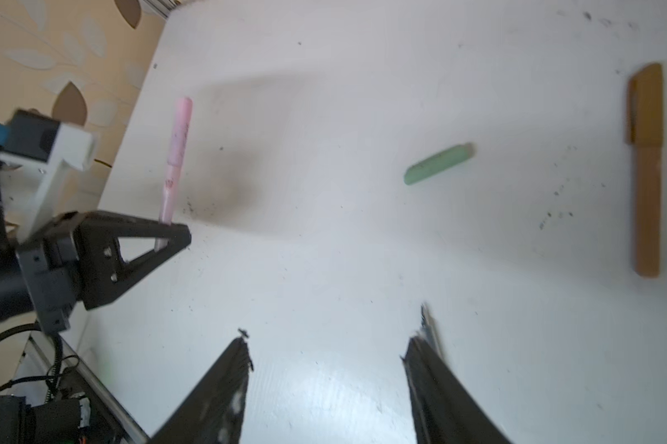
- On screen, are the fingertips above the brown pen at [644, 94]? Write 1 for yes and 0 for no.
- 0
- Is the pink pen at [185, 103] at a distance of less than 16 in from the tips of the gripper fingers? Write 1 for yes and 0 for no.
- 1
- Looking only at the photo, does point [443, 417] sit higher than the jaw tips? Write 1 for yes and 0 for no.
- 0
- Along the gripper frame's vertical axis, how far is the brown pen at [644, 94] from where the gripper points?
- 2.3 in up
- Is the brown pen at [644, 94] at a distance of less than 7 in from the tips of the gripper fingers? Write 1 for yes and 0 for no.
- 0
